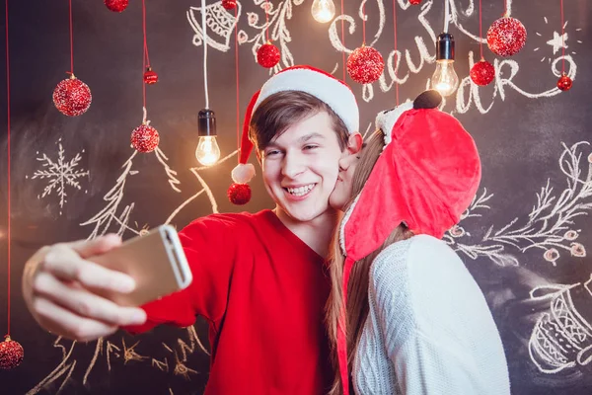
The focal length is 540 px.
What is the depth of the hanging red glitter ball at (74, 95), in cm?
146.1
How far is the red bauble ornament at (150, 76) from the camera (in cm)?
158.6
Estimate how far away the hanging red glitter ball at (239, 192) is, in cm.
159.1
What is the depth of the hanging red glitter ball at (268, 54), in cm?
156.0
